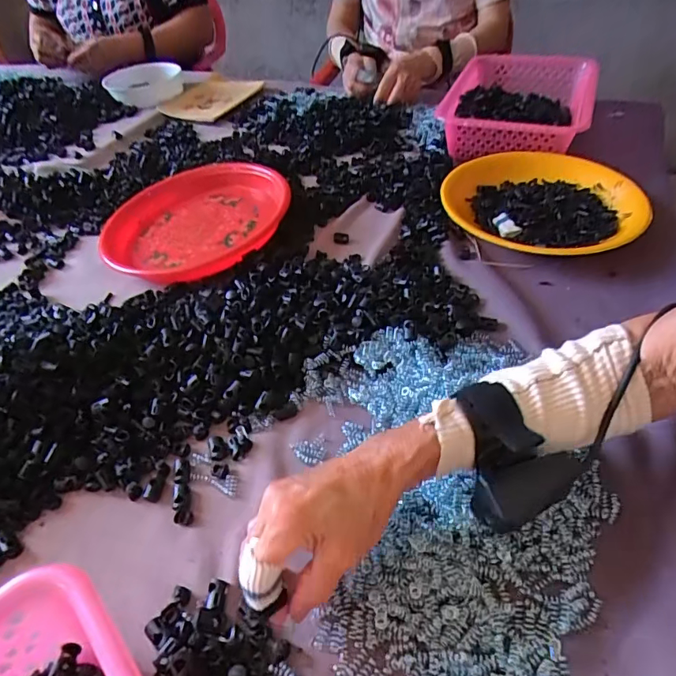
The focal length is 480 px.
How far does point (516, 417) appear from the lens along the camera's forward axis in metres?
0.307

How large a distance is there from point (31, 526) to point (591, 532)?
43.5cm

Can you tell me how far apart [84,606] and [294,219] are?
1.633 feet

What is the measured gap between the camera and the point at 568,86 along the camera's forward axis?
2.785 ft

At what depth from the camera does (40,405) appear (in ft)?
1.381

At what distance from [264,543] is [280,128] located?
0.789 metres

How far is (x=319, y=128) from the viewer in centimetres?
83.7

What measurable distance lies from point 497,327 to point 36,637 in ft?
1.493

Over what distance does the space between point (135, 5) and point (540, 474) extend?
1431 mm

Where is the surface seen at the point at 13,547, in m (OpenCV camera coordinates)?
(-0.252, 0.163, 0.370)

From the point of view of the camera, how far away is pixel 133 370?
1.519ft

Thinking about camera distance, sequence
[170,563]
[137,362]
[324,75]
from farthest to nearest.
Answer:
[324,75] > [137,362] > [170,563]

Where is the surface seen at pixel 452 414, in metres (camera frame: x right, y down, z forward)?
(0.076, 0.051, 0.316)

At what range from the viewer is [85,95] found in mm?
946

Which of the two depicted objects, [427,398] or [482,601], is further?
[427,398]

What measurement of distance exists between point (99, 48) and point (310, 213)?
0.805 meters

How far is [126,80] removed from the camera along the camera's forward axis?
1021mm

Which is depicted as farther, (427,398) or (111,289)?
(111,289)

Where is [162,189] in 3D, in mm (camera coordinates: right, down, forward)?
(-249, -209, 673)

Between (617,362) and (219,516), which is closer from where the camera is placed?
(617,362)

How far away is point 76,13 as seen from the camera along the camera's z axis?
4.014ft

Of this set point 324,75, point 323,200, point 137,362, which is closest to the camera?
point 137,362

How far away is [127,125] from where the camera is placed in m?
0.935
